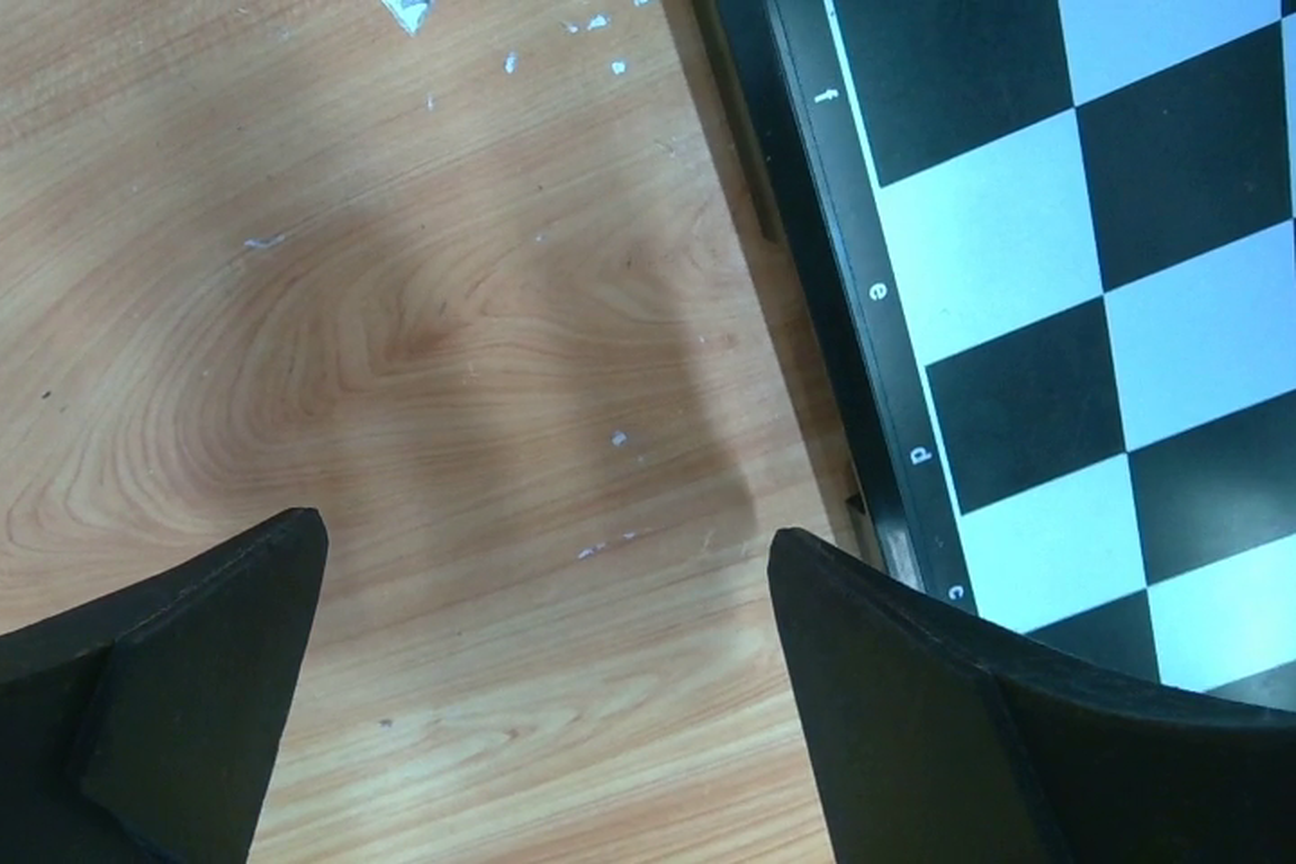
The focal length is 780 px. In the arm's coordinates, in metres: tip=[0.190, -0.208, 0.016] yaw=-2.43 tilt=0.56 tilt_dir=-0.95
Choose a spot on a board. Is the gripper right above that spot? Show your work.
Board: at (1044, 143)
Going straight down, the gripper lands at: (540, 515)
Gap right in the picture ≈ 0.082 m
Gap up in the picture ≈ 0.072 m
Picture right, in the arm's axes = (cos(yaw), sin(yaw)) = (cos(-2.43), sin(-2.43)) = (-0.757, -0.653)
Picture up, in the arm's axes = (-sin(yaw), cos(yaw)) = (0.653, -0.757)
Move = gap right · picture right + gap up · picture up = 0.082 · (-0.757, -0.653) + 0.072 · (0.653, -0.757) = (-0.015, -0.108) m
Target = tip + move = (0.190, -0.208) + (-0.015, -0.108) = (0.175, -0.316) m
Distance to move = √((-0.015)² + (-0.108)²) = 0.109 m
Lined up (within 0.02 m)? 0.109 ≥ 0.02, so no
